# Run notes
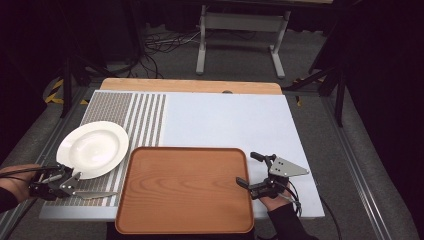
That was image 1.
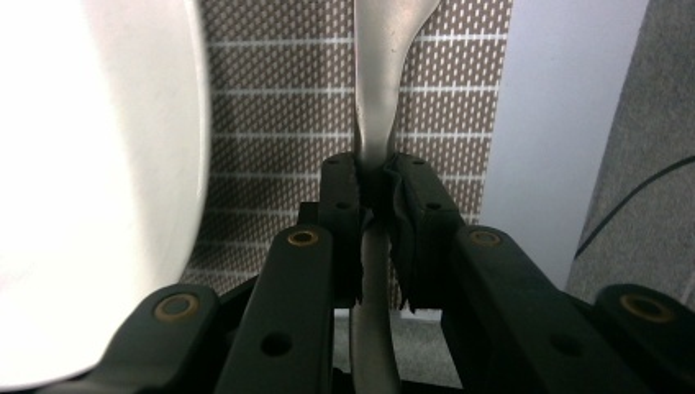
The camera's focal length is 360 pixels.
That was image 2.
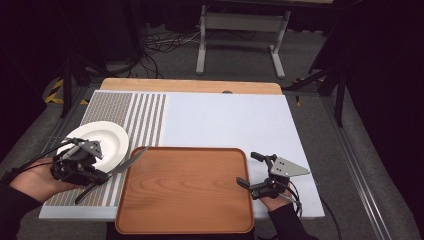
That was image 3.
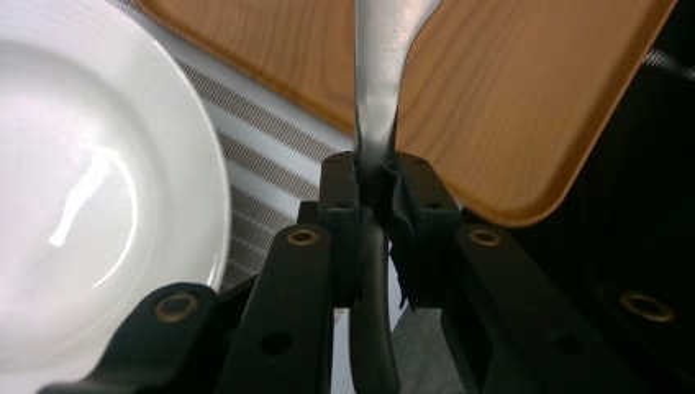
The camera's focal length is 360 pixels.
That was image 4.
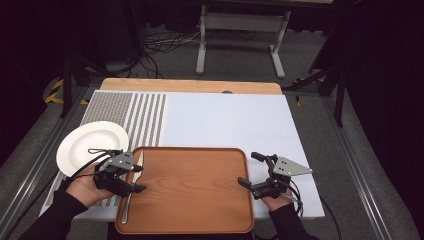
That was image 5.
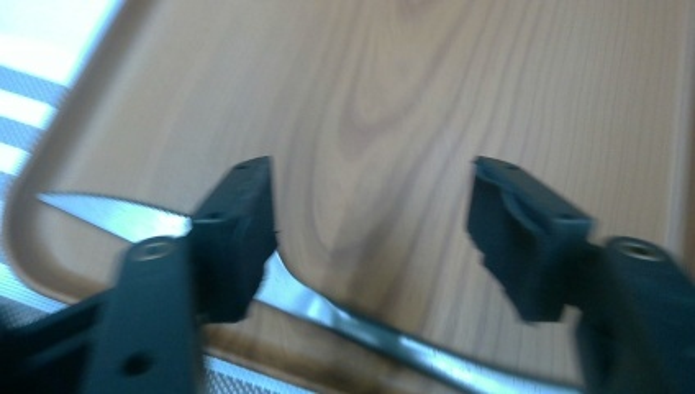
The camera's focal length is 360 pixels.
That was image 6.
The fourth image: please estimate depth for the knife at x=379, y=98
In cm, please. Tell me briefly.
Roughly 9.4 cm from the viewpoint.

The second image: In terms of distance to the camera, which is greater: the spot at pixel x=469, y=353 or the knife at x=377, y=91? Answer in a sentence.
That would be the knife at x=377, y=91.

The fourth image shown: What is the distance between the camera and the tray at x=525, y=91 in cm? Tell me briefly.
Roughly 20.7 cm from the viewpoint.

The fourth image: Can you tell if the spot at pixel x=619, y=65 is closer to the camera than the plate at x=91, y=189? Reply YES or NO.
NO.

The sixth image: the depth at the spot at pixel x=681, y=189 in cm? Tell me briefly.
15.2 cm, roughly.

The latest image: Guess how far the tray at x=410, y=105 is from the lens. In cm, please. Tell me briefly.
About 16.1 cm from the camera.

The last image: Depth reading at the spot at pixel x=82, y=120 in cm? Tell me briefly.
Somewhere near 15.0 cm.

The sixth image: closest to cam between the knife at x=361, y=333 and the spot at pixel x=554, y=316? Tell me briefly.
Looks like the spot at pixel x=554, y=316.

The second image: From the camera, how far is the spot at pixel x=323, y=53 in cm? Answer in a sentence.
I'd say 9.7 cm.

